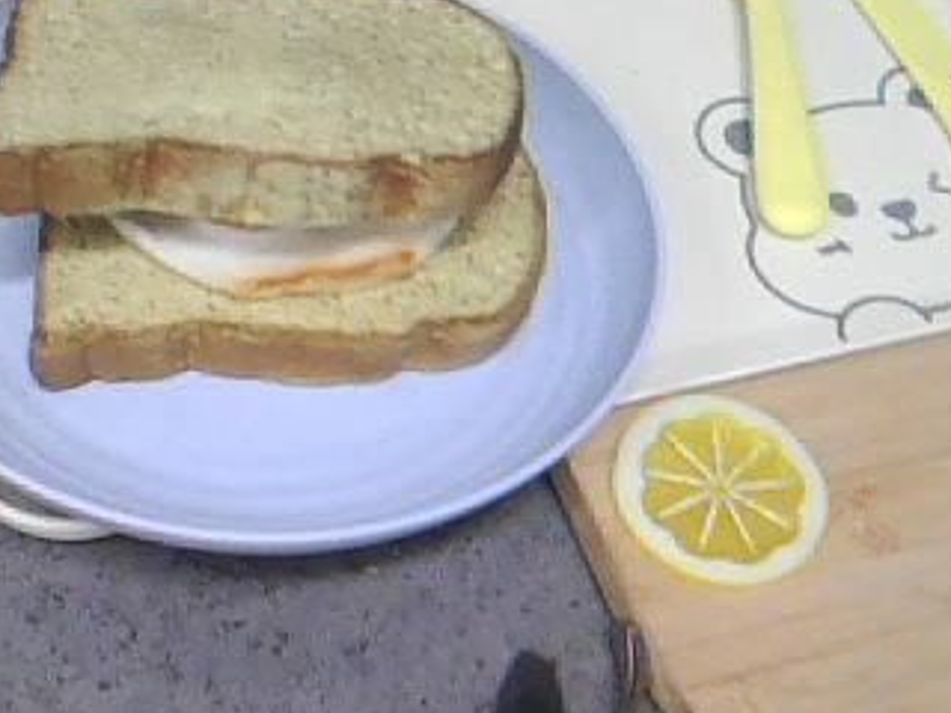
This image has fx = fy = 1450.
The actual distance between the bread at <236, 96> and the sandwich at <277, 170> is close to 29 millimetres.
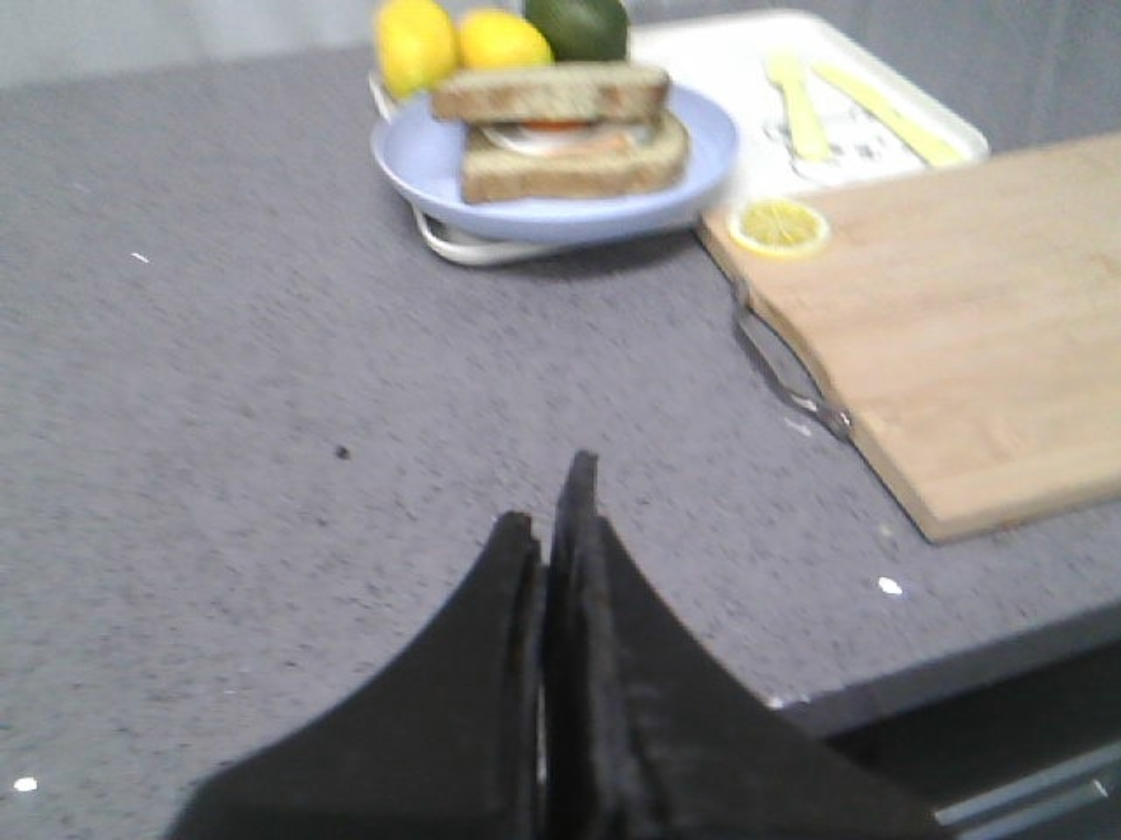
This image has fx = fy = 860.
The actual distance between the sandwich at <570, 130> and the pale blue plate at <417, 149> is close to 104 millimetres.
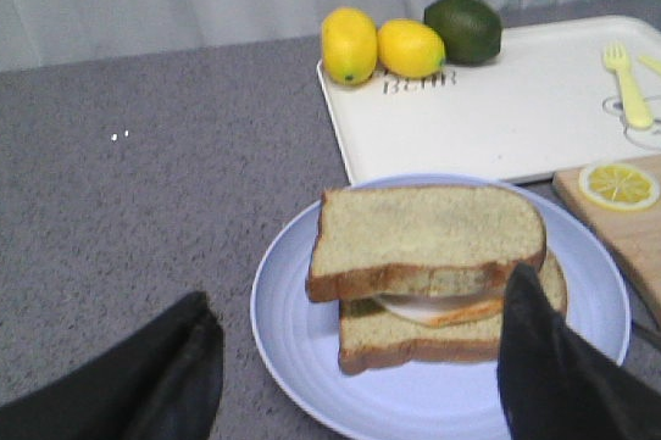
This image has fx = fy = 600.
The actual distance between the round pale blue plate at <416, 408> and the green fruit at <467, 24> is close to 408 millimetres.
